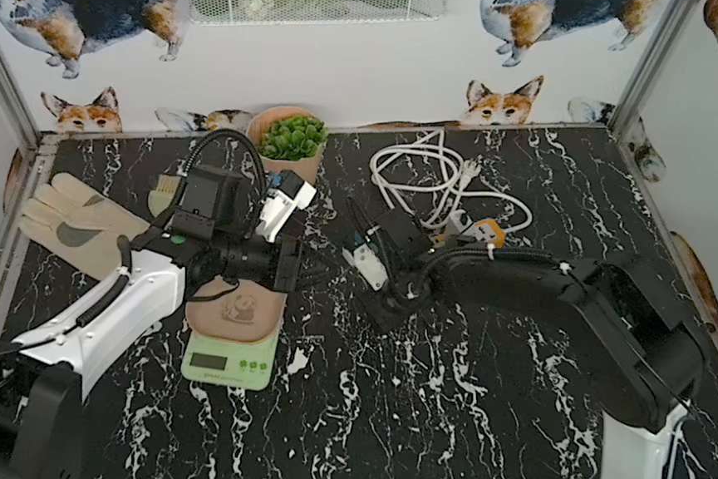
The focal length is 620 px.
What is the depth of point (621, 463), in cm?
60.1
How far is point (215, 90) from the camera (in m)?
1.218
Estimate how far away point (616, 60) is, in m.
1.156
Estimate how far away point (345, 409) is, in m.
0.889
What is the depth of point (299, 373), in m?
0.922
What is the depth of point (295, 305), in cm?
99.4
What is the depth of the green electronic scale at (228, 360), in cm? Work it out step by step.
Opposite edges: (181, 358), (274, 363)
True size ≈ 13.9 cm
Apparent size = √((274 − 181)² + (363 − 358)²) = 93 px
Depth = focal length × true size ÷ apparent size = 620 × 13.9 ÷ 93 = 92.7 cm
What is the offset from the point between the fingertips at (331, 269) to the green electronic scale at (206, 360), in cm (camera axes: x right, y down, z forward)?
-18.0, 14.8, 9.9
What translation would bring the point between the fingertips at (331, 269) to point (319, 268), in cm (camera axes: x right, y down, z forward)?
-1.6, 0.0, 1.1
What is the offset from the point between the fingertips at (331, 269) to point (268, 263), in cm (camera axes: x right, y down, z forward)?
-7.9, -1.5, -6.3
